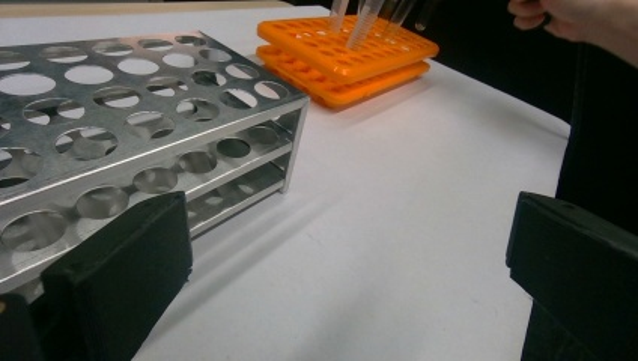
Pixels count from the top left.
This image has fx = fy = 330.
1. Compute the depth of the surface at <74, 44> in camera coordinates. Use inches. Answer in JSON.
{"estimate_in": 6.5}
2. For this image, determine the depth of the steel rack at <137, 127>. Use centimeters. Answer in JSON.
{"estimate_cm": 13.4}
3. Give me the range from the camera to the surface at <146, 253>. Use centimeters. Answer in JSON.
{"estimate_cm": 6.7}
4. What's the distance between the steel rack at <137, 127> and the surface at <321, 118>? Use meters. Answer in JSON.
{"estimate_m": 0.205}
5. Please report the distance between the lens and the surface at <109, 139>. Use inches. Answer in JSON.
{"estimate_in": 4.8}
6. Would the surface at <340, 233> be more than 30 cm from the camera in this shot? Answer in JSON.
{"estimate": false}
